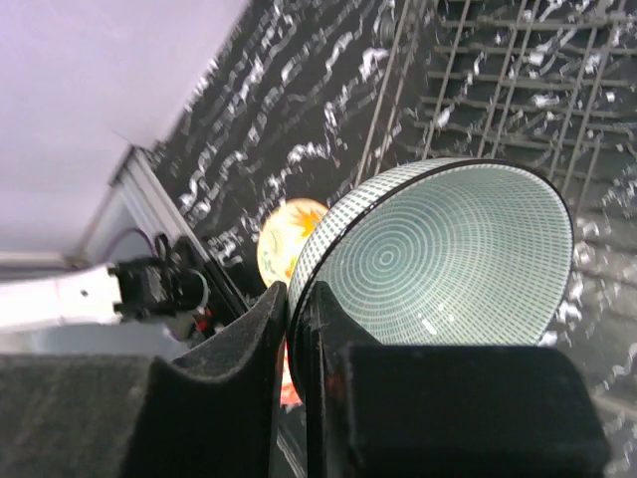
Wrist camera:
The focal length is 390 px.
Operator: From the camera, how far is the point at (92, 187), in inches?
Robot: The camera is 29 in from the point at (92, 187).
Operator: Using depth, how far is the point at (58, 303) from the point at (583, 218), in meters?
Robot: Close to 0.55 m.
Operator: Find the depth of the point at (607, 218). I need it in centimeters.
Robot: It's about 35 cm away.
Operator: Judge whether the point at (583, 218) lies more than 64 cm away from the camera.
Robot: No.
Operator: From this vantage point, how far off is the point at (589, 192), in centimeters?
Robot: 36 cm.
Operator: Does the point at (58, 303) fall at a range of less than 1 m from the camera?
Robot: Yes.
